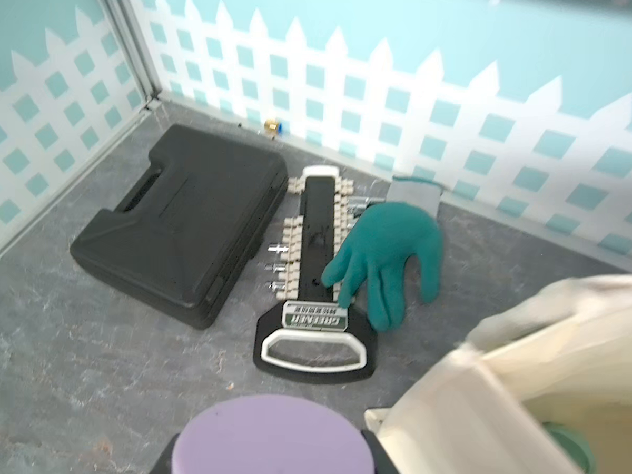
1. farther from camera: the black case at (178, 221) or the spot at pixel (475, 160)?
spot at pixel (475, 160)
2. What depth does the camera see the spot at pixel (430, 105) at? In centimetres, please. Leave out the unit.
47.2
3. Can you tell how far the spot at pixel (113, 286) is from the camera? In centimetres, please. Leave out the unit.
41.1
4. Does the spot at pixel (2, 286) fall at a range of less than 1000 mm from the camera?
Yes
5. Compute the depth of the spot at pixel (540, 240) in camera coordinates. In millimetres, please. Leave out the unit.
473
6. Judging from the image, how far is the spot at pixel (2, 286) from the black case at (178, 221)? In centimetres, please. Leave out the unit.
27.2
